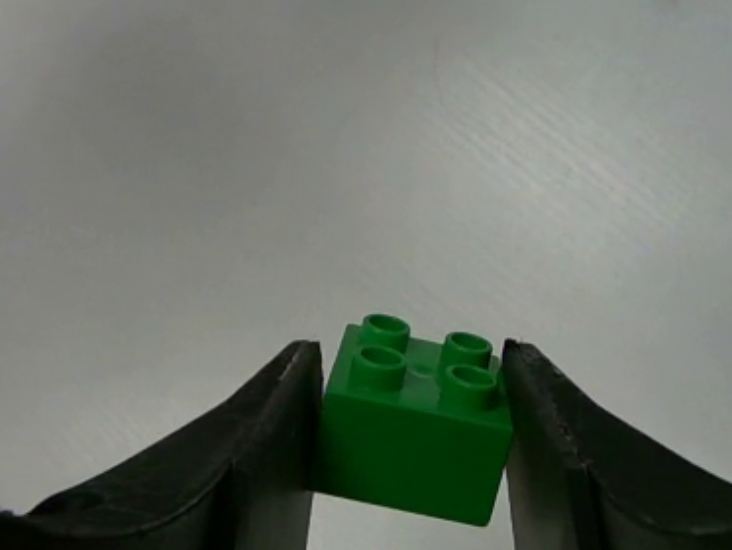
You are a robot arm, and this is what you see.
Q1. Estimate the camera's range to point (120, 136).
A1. Roughly 14.4 in.

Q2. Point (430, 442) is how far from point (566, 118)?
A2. Best guess: 8.4 in.

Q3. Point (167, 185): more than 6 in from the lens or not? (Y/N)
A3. Y

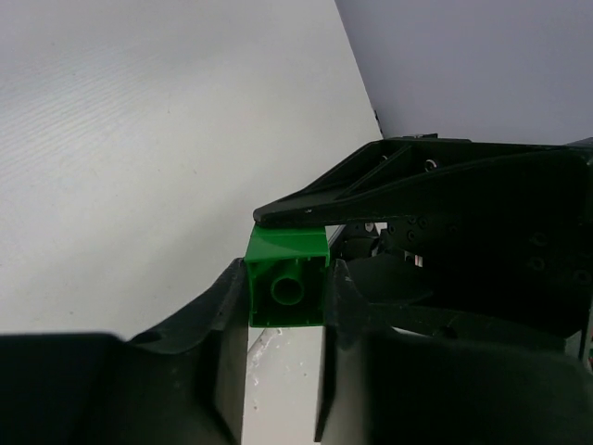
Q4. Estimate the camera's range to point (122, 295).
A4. Roughly 13.5 in.

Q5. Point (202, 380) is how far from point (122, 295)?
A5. Best guess: 12.3 in.

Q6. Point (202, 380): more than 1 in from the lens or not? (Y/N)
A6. Y

